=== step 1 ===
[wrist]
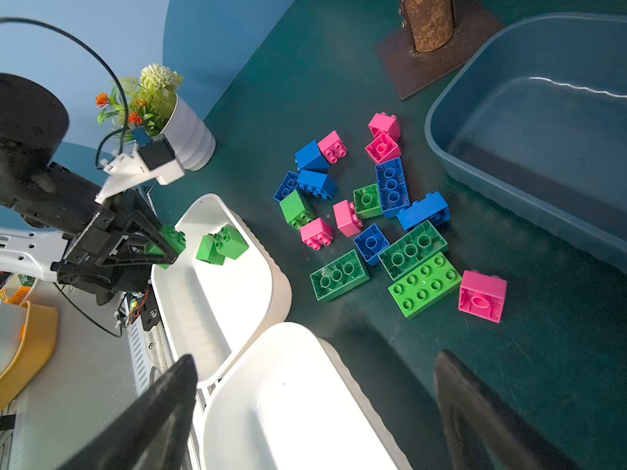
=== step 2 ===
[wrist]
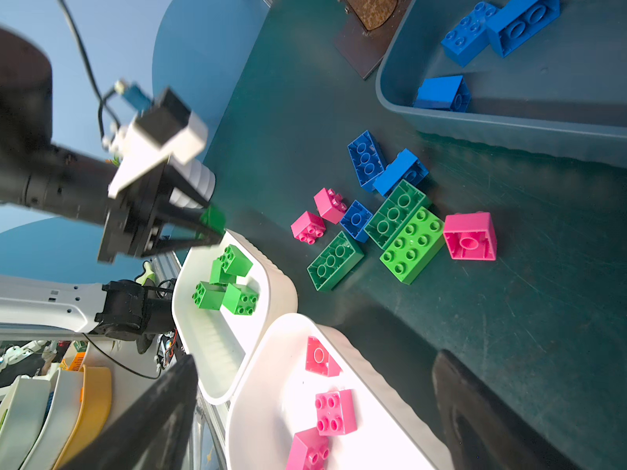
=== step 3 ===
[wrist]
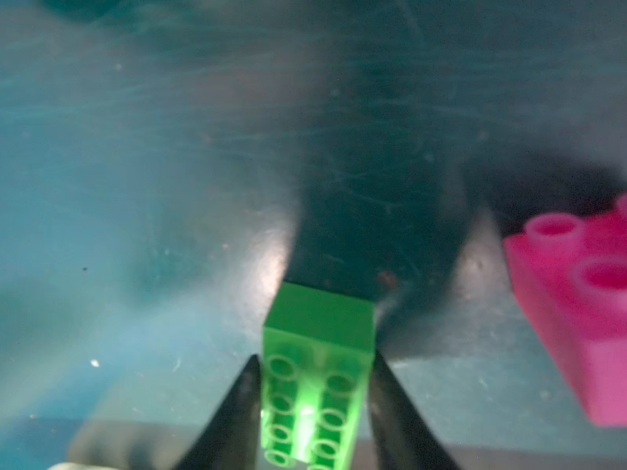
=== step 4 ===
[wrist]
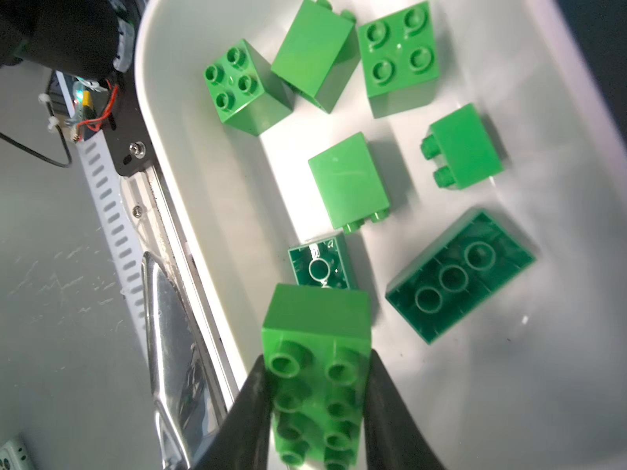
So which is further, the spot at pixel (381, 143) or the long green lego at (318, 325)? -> the spot at pixel (381, 143)
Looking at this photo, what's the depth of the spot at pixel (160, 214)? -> 21.9 centimeters
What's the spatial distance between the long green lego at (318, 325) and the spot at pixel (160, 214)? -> 19.7 centimeters
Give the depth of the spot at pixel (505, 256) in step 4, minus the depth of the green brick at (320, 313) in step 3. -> 5.1 centimeters
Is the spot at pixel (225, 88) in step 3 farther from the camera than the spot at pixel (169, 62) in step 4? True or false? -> false
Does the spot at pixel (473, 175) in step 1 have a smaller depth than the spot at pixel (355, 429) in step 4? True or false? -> false
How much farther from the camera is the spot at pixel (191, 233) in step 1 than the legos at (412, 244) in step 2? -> 20.2 centimeters
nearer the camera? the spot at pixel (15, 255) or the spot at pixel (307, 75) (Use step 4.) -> the spot at pixel (307, 75)
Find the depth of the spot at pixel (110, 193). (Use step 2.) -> 21.4 centimeters
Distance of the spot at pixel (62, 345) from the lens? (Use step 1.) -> 62.1 centimeters
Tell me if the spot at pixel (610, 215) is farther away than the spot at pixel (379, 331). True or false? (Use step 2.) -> false
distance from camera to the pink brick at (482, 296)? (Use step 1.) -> 23.0 centimeters
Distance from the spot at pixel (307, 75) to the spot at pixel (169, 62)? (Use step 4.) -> 7.6 centimeters
